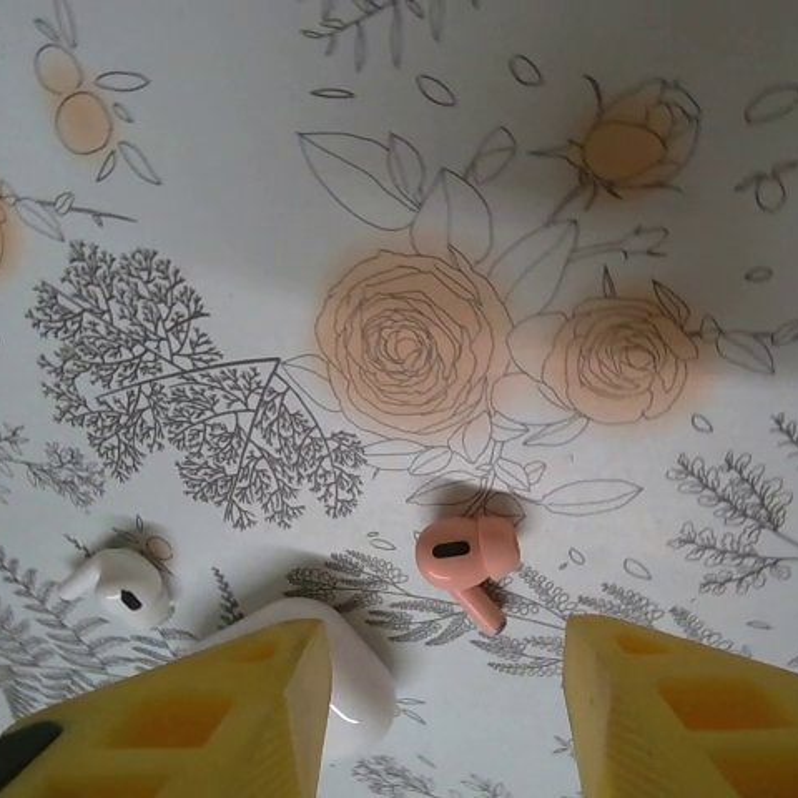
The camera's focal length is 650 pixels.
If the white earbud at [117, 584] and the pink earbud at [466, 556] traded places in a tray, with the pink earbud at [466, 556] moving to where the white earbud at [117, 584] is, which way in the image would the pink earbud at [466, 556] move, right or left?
Left.
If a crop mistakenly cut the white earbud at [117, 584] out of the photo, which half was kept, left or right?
Right.
